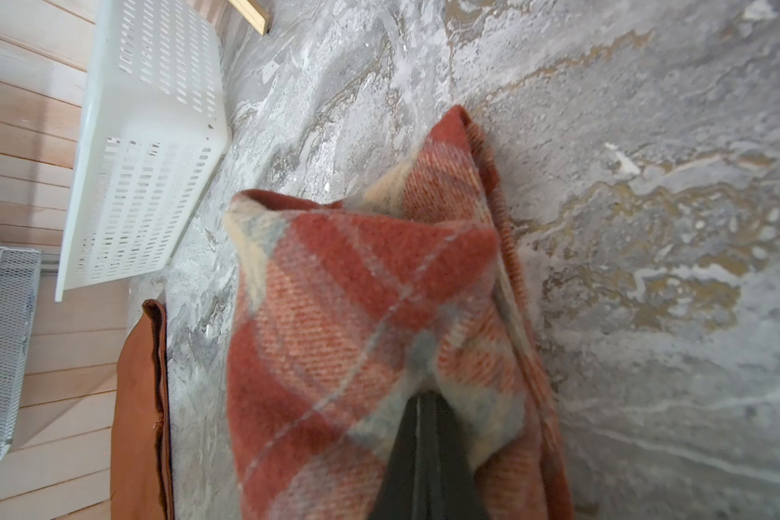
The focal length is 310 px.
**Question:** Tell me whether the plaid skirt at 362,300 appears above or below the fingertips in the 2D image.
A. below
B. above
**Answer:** B

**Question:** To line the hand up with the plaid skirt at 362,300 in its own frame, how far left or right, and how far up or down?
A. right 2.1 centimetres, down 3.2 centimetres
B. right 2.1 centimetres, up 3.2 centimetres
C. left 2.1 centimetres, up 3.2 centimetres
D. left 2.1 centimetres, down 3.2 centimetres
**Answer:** C

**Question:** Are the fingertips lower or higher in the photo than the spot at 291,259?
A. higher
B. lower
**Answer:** B

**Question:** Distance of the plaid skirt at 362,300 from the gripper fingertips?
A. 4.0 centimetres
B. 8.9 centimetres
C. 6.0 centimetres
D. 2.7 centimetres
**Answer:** A

